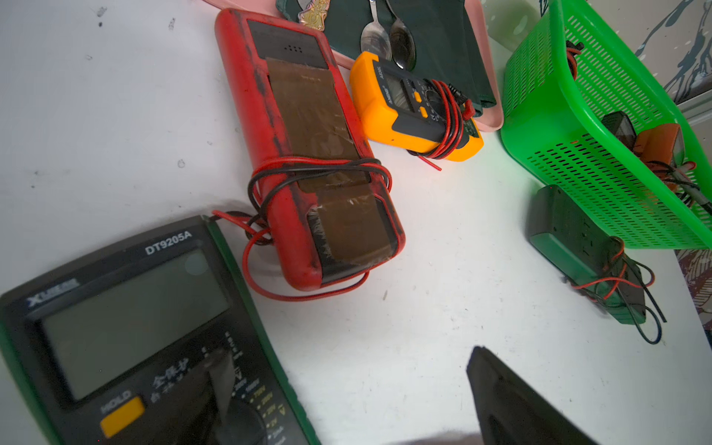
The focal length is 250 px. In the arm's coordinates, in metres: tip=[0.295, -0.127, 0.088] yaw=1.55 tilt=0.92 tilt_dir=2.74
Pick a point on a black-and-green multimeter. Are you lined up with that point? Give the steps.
Black-and-green multimeter: at (135, 327)
Where the gripper would land, going straight down: (299, 342)
Error right in the image: about -0.081 m
Error up in the image: about 0.010 m
Image right, in the arm's axes = (cos(yaw), sin(yaw)) = (cos(1.55), sin(1.55)) = (0.021, 1.000)
Image up, in the arm's axes = (-sin(yaw), cos(yaw)) = (-1.000, 0.021)
Move = error right * image right + error up * image up = -0.081 * (0.021, 1.000) + 0.010 * (-1.000, 0.021) = (-0.012, -0.081) m
New position = tip + move = (0.295, -0.127) + (-0.012, -0.081) = (0.283, -0.208) m
Length of the move = sqrt((-0.012)^2 + (-0.081)^2) = 0.082 m
Lined up (within 0.02 m)? 0.082 >= 0.02, so no
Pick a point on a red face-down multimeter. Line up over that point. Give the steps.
Red face-down multimeter: at (315, 153)
Where the gripper would land, going straight down: (299, 342)
Error right in the image: about -0.008 m (measured parallel to the ground, though from here the point appears right of the landing spot)
Error up in the image: about 0.107 m
Image right, in the arm's axes = (cos(yaw), sin(yaw)) = (cos(1.55), sin(1.55)) = (0.021, 1.000)
Image up, in the arm's axes = (-sin(yaw), cos(yaw)) = (-1.000, 0.021)
Move = error right * image right + error up * image up = -0.008 * (0.021, 1.000) + 0.107 * (-1.000, 0.021) = (-0.107, -0.006) m
New position = tip + move = (0.295, -0.127) + (-0.107, -0.006) = (0.188, -0.133) m
Length of the move = sqrt((-0.107)^2 + (-0.006)^2) = 0.107 m
Lined up before the move (within 0.02 m)? 0.107 >= 0.02, so no
